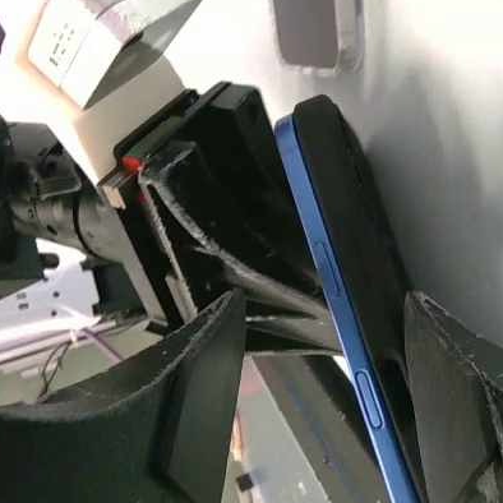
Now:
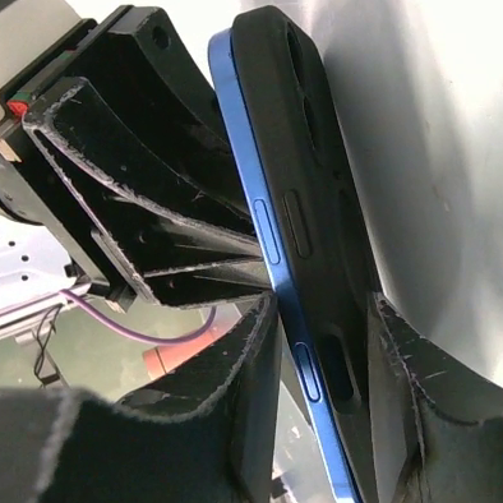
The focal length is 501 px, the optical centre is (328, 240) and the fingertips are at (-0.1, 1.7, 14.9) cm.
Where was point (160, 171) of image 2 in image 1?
[241, 230]
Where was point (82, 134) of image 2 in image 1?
[185, 191]
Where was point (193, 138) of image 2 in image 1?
[267, 203]
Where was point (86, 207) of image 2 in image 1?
[171, 254]
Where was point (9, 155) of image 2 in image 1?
[117, 202]
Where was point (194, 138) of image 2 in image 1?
[268, 203]
